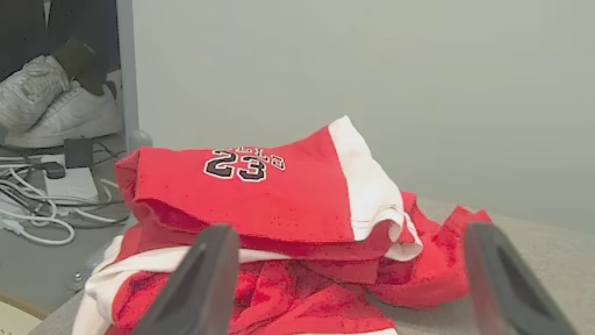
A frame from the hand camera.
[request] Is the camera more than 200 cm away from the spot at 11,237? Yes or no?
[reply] no
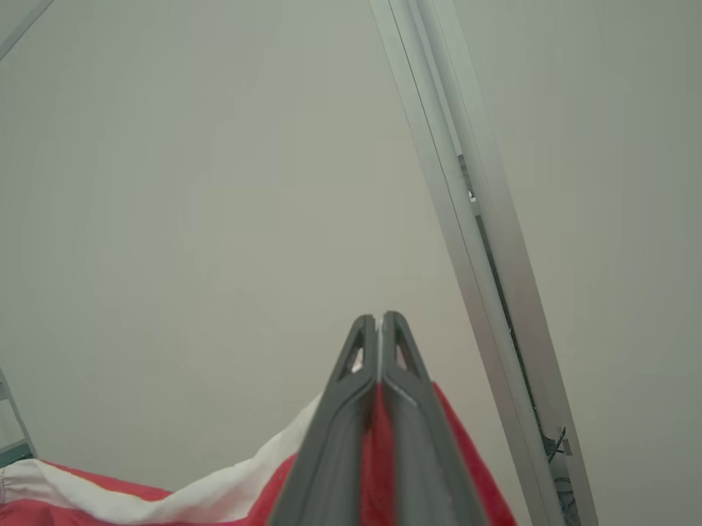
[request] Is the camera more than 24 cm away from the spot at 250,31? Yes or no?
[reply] yes
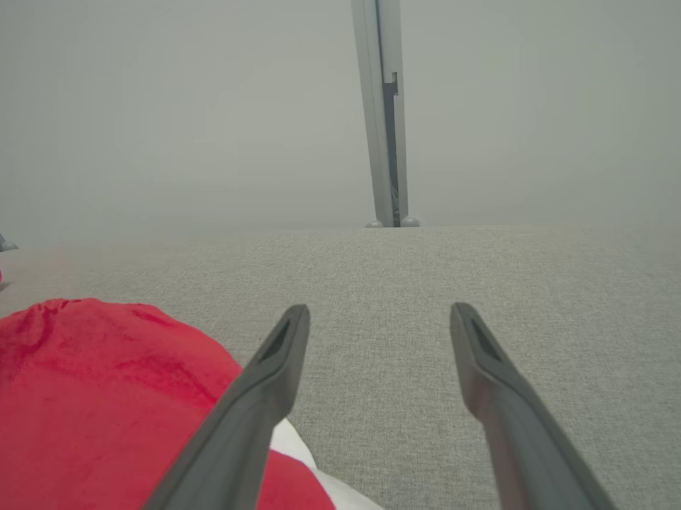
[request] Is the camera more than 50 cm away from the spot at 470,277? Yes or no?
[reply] no
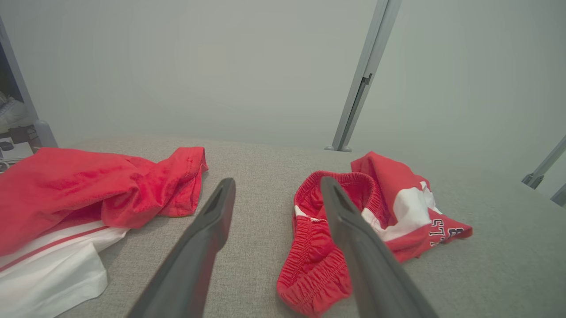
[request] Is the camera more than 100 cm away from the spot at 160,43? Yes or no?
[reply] no
